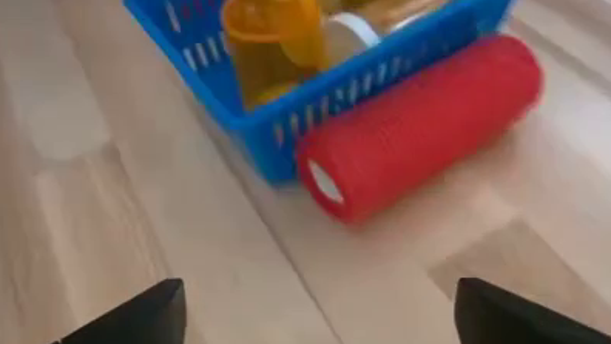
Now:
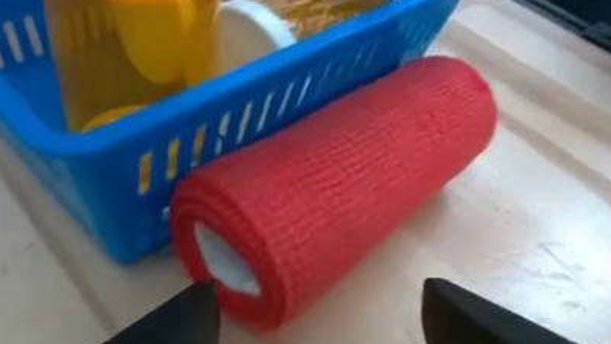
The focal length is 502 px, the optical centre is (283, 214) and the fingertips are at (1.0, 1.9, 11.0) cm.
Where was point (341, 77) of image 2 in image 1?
[415, 59]
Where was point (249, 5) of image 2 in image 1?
[349, 18]
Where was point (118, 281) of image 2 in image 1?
[271, 195]
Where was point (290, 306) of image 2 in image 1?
[363, 211]
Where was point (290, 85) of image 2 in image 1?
[368, 73]
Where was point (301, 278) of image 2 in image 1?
[372, 195]
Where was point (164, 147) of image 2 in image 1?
[287, 119]
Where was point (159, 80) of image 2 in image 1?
[300, 64]
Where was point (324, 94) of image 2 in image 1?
[402, 72]
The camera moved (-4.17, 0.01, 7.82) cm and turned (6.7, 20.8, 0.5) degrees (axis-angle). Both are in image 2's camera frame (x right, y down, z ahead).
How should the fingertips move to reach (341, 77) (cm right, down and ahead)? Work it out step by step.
Match in image 1: (415, 59)
Lens distortion: small
Without the rotation = (415, 59) rotated by (-6.7, -20.8, -0.5) degrees = (227, 125)
Parallax in x = 227 − 341 = -114 px
Pixels from centre = 227 − 283 = -56 px
Depth = (focal length × move right − pixels from centre × move ahead) / parallax = (502 × (-4.17) − (-56) × 7.82) / (-114) = (-2093.34 − (-437.92)) / (-114) = -1655.42 / (-114) = 14.5 cm
Right of the camera = (x − centre x) × depth / focal length = (341 − 283) × 14.5 / 502 = 1.7 cm
Down from the camera = (y − centre y) × depth / focal length = (77 − 214) × 14.5 / 502 = -4.0 cm
Offset = (right, down, depth) − fingertips = (1.7, -4.0, 14.5) − (1.0, 1.9, 11.0) = (0.7, -5.9, 3.5) cm
Is that point where the fingertips would close? no
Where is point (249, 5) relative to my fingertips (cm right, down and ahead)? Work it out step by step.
Match in image 1: (349, 18)
Lens distortion: small
Without the rotation = (349, 18) rotated by (-6.7, -20.8, -0.5) degrees = (164, 81)
Parallax in x = 164 − 249 = -85 px
Pixels from centre = 164 − 283 = -119 px
Depth = (focal length × move right − pixels from centre × move ahead) / parallax = (502 × (-4.17) − (-119) × 7.82) / (-85) = (-2093.34 − (-930.58)) / (-85) = -1162.76 / (-85) = 13.7 cm
Right of the camera = (x − centre x) × depth / focal length = (249 − 283) × 13.7 / 502 = -0.9 cm
Down from the camera = (y − centre y) × depth / focal length = (5 − 214) × 13.7 / 502 = -5.7 cm
Offset = (right, down, depth) − fingertips = (-0.9, -5.7, 13.7) − (1.0, 1.9, 11.0) = (-1.9, -7.6, 2.7) cm
Is that point where the fingertips would close? no
